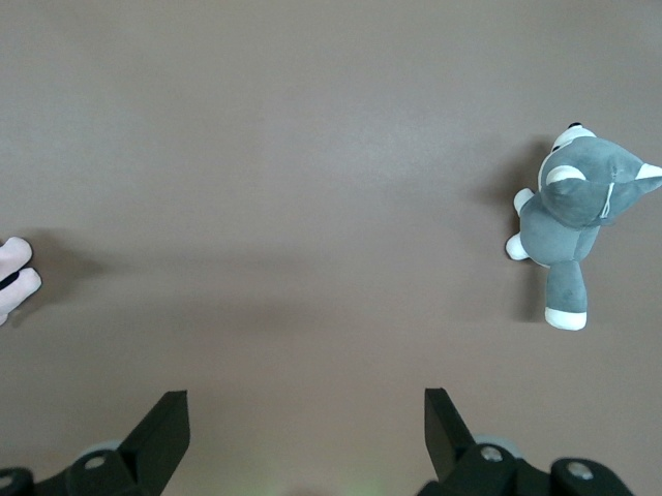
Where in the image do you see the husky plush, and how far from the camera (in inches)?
(576, 216), 19.7 in
